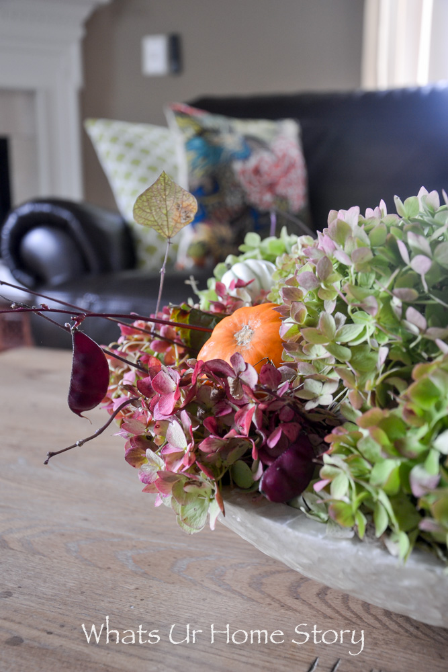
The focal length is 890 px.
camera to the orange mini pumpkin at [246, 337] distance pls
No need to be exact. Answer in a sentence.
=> The orange mini pumpkin at [246, 337] is at a depth of 3 ft.
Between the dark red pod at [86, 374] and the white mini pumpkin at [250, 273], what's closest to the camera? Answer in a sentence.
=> Of the dark red pod at [86, 374] and the white mini pumpkin at [250, 273], nearest the camera position is the dark red pod.
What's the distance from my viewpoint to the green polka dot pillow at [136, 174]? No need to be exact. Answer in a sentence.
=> From where the picture was taken, the green polka dot pillow at [136, 174] is about 8 ft away.
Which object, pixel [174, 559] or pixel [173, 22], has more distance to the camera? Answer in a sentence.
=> Of pixel [174, 559] and pixel [173, 22], the one sitting further away is pixel [173, 22].
